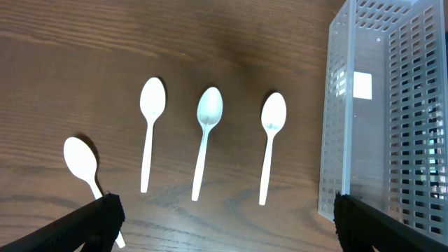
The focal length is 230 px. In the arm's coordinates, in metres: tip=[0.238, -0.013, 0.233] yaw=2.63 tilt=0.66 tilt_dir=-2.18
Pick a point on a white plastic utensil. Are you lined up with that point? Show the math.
White plastic utensil: pixel (211, 101)
Spot straight below the gripper: (211, 182)
Offset right in the image ≈ -0.004 m
Offset up in the image ≈ 0.117 m
Image right, in the arm's axes = (cos(yaw), sin(yaw)) = (cos(2.63), sin(2.63)) = (-0.872, 0.490)
Image up, in the arm's axes = (-sin(yaw), cos(yaw)) = (-0.490, -0.872)
Move = offset right × image right + offset up × image up = -0.004 × (-0.872, 0.490) + 0.117 × (-0.490, -0.872) = (-0.054, -0.104) m
Target = tip + move = (0.238, -0.013) + (-0.054, -0.104) = (0.184, -0.117) m
Length of the move = √((-0.054)² + (-0.104)²) = 0.117 m
Lined up (within 0.02 m)? 0.117 ≥ 0.02, so no
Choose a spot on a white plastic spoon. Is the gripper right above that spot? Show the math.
White plastic spoon: pixel (274, 108)
Spot straight below the gripper: (211, 182)
Offset right in the image ≈ 0.093 m
Offset up in the image ≈ 0.111 m
Image right, in the arm's axes = (cos(yaw), sin(yaw)) = (cos(2.63), sin(2.63)) = (-0.872, 0.490)
Image up, in the arm's axes = (-sin(yaw), cos(yaw)) = (-0.490, -0.872)
Move = offset right × image right + offset up × image up = 0.093 × (-0.872, 0.490) + 0.111 × (-0.490, -0.872) = (-0.135, -0.051) m
Target = tip + move = (0.238, -0.013) + (-0.135, -0.051) = (0.103, -0.064) m
Length of the move = √((-0.135)² + (-0.051)²) = 0.144 m
Lined up (within 0.02 m)? 0.144 ≥ 0.02, so no
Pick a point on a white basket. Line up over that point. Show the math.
White basket: pixel (383, 161)
Spot straight below the gripper: (211, 182)
Offset right in the image ≈ 0.267 m
Offset up in the image ≈ 0.033 m
Image right, in the arm's axes = (cos(yaw), sin(yaw)) = (cos(2.63), sin(2.63)) = (-0.872, 0.490)
Image up, in the arm's axes = (-sin(yaw), cos(yaw)) = (-0.490, -0.872)
Move = offset right × image right + offset up × image up = 0.267 × (-0.872, 0.490) + 0.033 × (-0.490, -0.872) = (-0.249, 0.102) m
Target = tip + move = (0.238, -0.013) + (-0.249, 0.102) = (-0.011, 0.089) m
Length of the move = √((-0.249)² + 0.102²) = 0.269 m
Already lined up (within 0.02 m)? 0.269 ≥ 0.02, so no
